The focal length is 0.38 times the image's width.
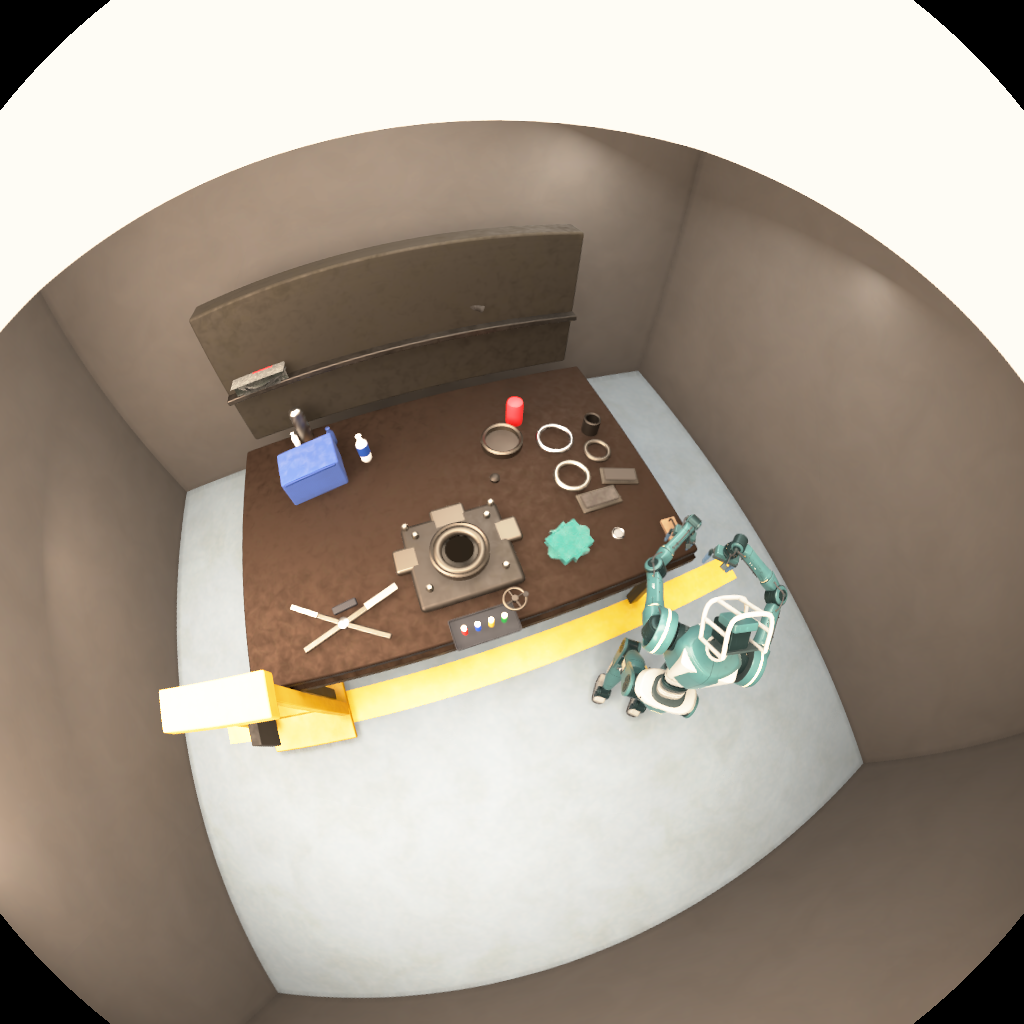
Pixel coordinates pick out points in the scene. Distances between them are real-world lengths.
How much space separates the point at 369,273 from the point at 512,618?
1819 mm

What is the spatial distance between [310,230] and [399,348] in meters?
1.014

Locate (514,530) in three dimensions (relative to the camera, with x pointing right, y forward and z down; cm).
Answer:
(1.2, 187.9, 8.9)

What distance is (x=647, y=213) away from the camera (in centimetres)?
229.9

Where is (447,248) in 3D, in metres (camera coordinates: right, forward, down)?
(-0.328, 1.664, -1.339)

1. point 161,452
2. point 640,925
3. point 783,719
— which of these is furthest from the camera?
point 161,452

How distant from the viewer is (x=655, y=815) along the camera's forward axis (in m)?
1.805

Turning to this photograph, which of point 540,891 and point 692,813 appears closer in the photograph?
point 540,891

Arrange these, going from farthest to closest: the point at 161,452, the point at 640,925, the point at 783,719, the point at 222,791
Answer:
the point at 161,452
the point at 783,719
the point at 222,791
the point at 640,925

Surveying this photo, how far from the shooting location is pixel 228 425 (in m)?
2.589

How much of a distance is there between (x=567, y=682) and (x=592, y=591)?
849 mm

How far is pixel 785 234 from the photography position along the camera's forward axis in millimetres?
1643

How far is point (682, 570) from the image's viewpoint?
8.846 ft

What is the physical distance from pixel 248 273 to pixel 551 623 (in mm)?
3018

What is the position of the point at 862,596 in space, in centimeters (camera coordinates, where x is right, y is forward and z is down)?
(241.2, 189.3, 58.2)

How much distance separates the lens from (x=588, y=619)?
2.491 m

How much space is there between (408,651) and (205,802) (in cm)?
219.8

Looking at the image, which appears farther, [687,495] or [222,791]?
[687,495]

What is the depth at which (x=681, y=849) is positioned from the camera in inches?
65.35

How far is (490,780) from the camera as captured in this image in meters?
1.939

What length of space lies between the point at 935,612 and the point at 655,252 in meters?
3.370

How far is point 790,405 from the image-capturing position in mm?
2200

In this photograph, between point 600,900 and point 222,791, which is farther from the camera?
point 222,791
